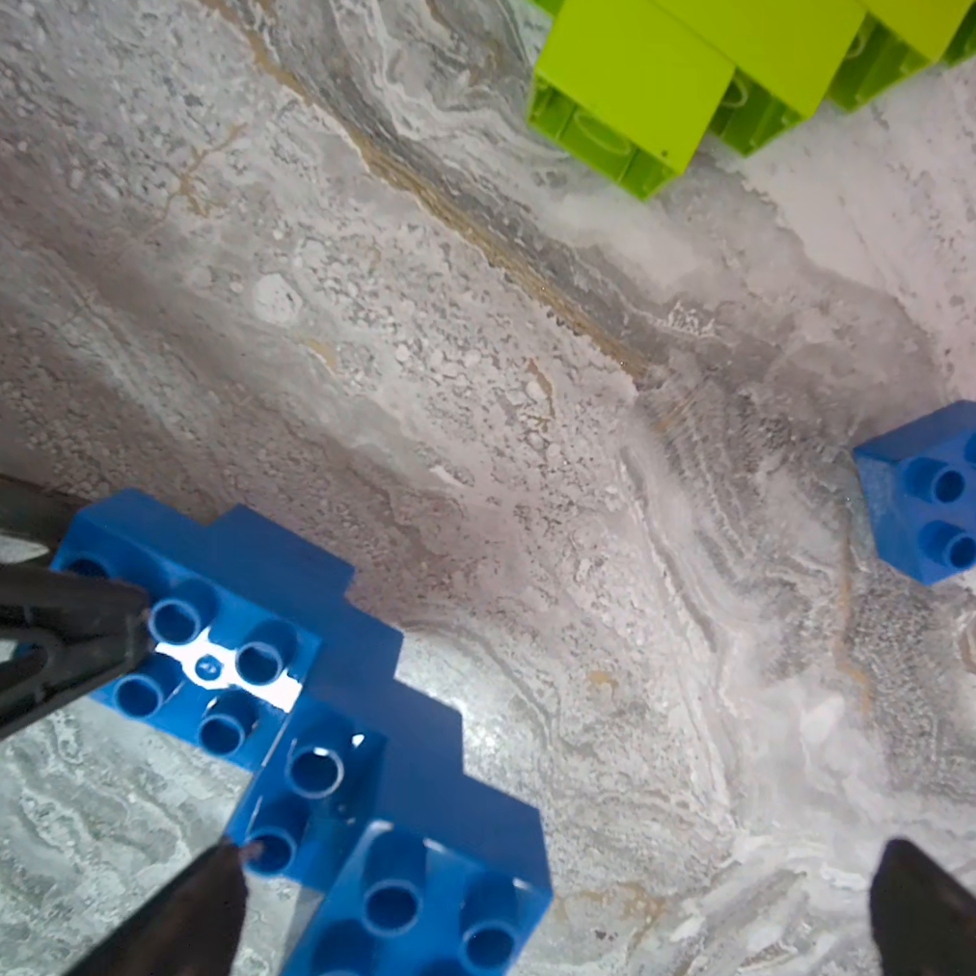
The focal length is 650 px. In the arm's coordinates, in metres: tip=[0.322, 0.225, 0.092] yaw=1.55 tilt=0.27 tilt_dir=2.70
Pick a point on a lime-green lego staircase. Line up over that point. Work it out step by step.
Lime-green lego staircase: at (724, 35)
Going straight down, the gripper lands at: (547, 845)
Offset right in the picture ≈ 0.033 m
Offset up in the picture ≈ 0.122 m
Picture right, in the arm's axes = (cos(yaw), sin(yaw)) = (cos(1.55), sin(1.55)) = (0.021, 1.000)
Picture up, in the arm's axes = (-sin(yaw), cos(yaw)) = (-1.000, 0.021)
Move = offset right × picture right + offset up × picture up = 0.033 × (0.021, 1.000) + 0.122 × (-1.000, 0.021) = (-0.121, 0.036) m
Target = tip + move = (0.322, 0.225) + (-0.121, 0.036) = (0.201, 0.261) m
Length of the move = √((-0.121)² + 0.036²) = 0.126 m
Lined up before moving (within 0.02 m)? 0.126 ≥ 0.02, so no
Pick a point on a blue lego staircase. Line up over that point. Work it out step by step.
Blue lego staircase: at (385, 746)
Going straight down, the gripper lands at: (547, 845)
Offset right in the picture ≈ -0.026 m
Offset up in the picture ≈ 0.010 m
Picture right, in the arm's axes = (cos(yaw), sin(yaw)) = (cos(1.55), sin(1.55)) = (0.021, 1.000)
Picture up, in the arm's axes = (-sin(yaw), cos(yaw)) = (-1.000, 0.021)
Move = offset right × picture right + offset up × picture up = -0.026 × (0.021, 1.000) + 0.010 × (-1.000, 0.021) = (-0.011, -0.026) m
Target = tip + move = (0.322, 0.225) + (-0.011, -0.026) = (0.311, 0.199) m
Length of the move = √((-0.011)² + (-0.026)²) = 0.028 m
Lined up before moving (within 0.02 m)? 0.028 ≥ 0.02, so no
